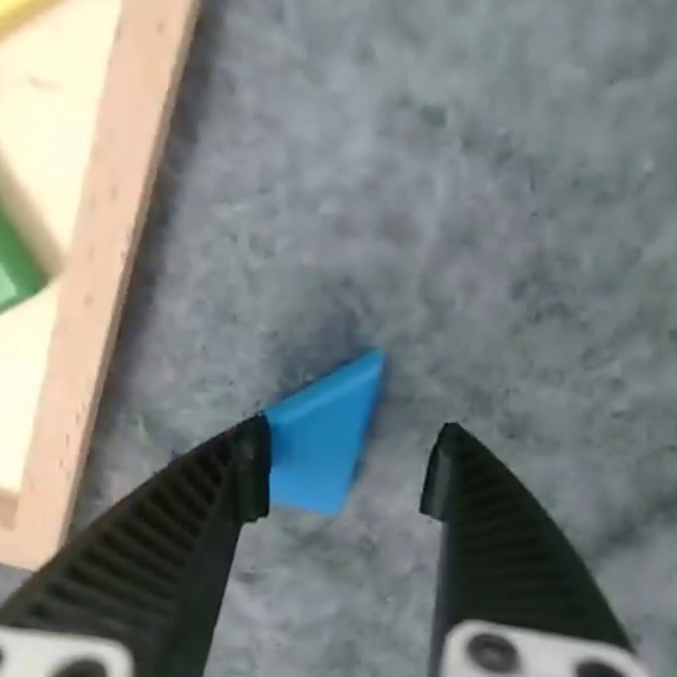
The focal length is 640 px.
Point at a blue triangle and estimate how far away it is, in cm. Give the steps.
Location: (318, 426)
Endpoints: (266, 410), (365, 438)
Apparent size = √((365 − 266)² + (438 − 410)²) = 103 px
Real size ≈ 1.9 cm
Depth = focal length × real size ÷ apparent size = 640 × 1.9 ÷ 103 = 11.8 cm
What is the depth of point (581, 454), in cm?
12.5
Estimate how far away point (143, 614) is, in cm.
8.0
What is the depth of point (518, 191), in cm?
10.5
